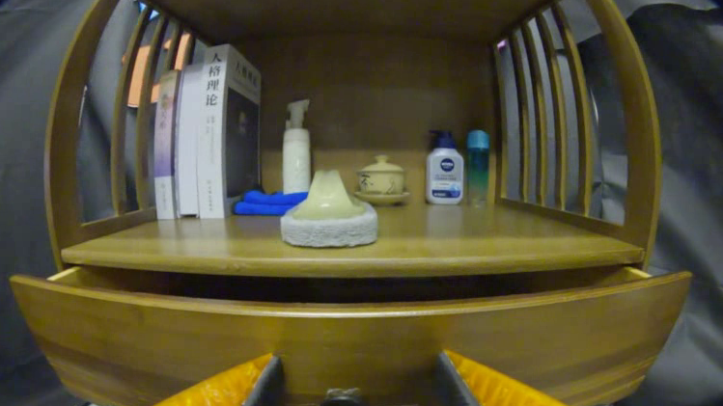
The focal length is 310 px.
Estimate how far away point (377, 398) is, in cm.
14.9
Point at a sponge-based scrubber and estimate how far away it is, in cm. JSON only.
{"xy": [329, 214], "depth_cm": 21.6}
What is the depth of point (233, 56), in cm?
32.9
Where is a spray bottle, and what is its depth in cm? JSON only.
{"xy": [296, 148], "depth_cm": 46.2}
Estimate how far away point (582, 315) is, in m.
0.14
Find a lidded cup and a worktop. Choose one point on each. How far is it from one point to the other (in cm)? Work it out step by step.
Lidded cup: at (382, 178), depth ~ 44.1 cm
Worktop: at (354, 251), depth ~ 20.7 cm
Difference in the image plane ~ 11.2 cm
Depth difference = 44.1 - 20.7 = 23.4 cm
Total distance = sqrt(difference in the image plane**2 + depth difference**2) = sqrt(11.2**2 + 23.4**2) = 25.9 cm
